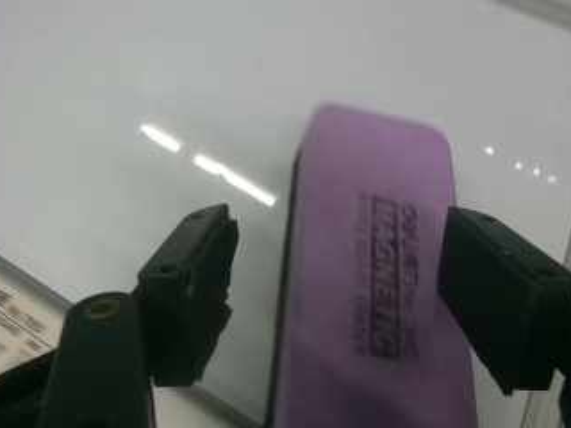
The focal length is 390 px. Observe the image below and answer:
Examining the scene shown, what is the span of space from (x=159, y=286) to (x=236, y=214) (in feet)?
0.277

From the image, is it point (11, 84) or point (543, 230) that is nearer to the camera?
point (543, 230)

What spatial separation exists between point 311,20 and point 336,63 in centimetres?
3.0

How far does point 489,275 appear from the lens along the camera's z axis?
7.3 cm

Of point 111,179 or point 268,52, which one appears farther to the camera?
point 268,52

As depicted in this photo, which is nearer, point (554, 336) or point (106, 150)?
point (554, 336)

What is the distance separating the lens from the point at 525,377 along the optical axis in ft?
0.219

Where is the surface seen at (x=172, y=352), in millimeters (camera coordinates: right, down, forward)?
(-20, 25, 70)

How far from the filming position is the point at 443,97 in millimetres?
177

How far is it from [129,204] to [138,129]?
35mm

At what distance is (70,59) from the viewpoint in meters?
0.179

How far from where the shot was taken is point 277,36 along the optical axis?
0.617 ft

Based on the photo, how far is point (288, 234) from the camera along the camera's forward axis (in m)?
0.147

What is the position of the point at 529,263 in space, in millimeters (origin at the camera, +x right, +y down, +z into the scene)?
(43, 9, 67)

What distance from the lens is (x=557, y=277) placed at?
0.205 feet

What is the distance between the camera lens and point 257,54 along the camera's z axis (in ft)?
0.601

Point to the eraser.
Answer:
(339,229)

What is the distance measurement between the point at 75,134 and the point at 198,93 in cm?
5.4
